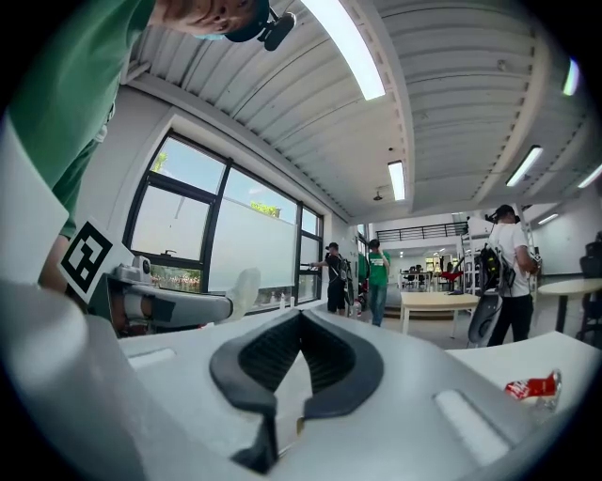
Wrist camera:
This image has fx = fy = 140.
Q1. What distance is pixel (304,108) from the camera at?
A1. about 129cm

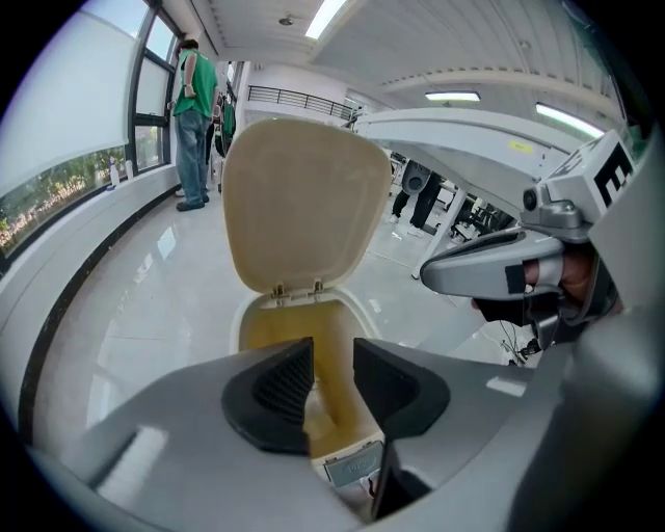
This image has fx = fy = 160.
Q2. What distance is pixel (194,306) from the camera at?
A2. about 56cm

